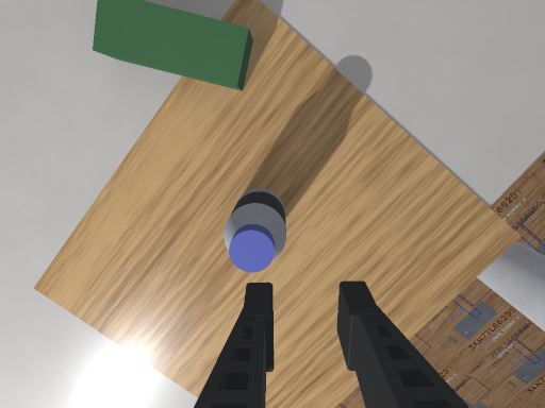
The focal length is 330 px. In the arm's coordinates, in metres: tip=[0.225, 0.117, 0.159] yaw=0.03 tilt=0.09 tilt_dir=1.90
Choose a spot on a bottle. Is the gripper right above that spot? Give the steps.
Bottle: pixel (256, 230)
Going straight down, the gripper lands at: (289, 186)
Error right in the image ~ -0.024 m
Error up in the image ~ -0.010 m
Image right, in the arm's axes = (cos(yaw), sin(yaw)) = (cos(0.03), sin(0.03)) = (1.000, 0.030)
Image up, in the arm's axes = (-sin(yaw), cos(yaw)) = (-0.030, 1.000)
Move = error right * image right + error up * image up = -0.024 * (1.000, 0.030) + (-0.010) * (-0.030, 1.000) = (-0.024, -0.011) m
Goal = tip + move = (0.225, 0.117) + (-0.024, -0.011) = (0.201, 0.106) m
Distance to move = sqrt((-0.024)**2 + (-0.011)**2) = 0.026 m
Lined up (within 0.02 m)? 0.026 >= 0.02, so no
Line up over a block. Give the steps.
Block: pixel (174, 41)
Going straight down, the gripper lands at: (289, 186)
Error right in the image ~ -0.085 m
Error up in the image ~ 0.115 m
Image right, in the arm's axes = (cos(yaw), sin(yaw)) = (cos(0.03), sin(0.03)) = (1.000, 0.030)
Image up, in the arm's axes = (-sin(yaw), cos(yaw)) = (-0.030, 1.000)
Move = error right * image right + error up * image up = -0.085 * (1.000, 0.030) + 0.115 * (-0.030, 1.000) = (-0.088, 0.112) m
Goal = tip + move = (0.225, 0.117) + (-0.088, 0.112) = (0.137, 0.229) m
Distance to move = sqrt((-0.088)**2 + 0.112**2) = 0.142 m
Already lined up (within 0.02 m)? 0.142 >= 0.02, so no
